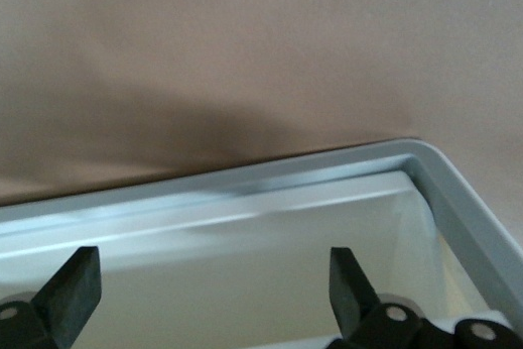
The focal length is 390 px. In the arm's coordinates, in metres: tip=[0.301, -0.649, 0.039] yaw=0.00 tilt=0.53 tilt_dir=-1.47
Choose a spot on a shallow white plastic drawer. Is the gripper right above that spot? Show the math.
Shallow white plastic drawer: pixel (316, 209)
Where the gripper would land: (214, 227)
Gap right in the picture ≈ 0.048 m
Gap up in the picture ≈ 0.007 m
Picture right, in the arm's axes = (cos(yaw), sin(yaw)) = (cos(0.00), sin(0.00)) = (1.000, 0.000)
Picture up, in the arm's axes = (-sin(yaw), cos(yaw)) = (0.000, 1.000)
Move = gap right * picture right + gap up * picture up = 0.048 * (1.000, 0.000) + 0.007 * (0.000, 1.000) = (0.048, 0.007) m
Goal = tip + move = (0.301, -0.649) + (0.048, 0.007) = (0.349, -0.642) m
Length of the move = sqrt(0.048^2 + 0.007^2) = 0.049 m
Lined up (within 0.02 m)? 0.049 >= 0.02, so no
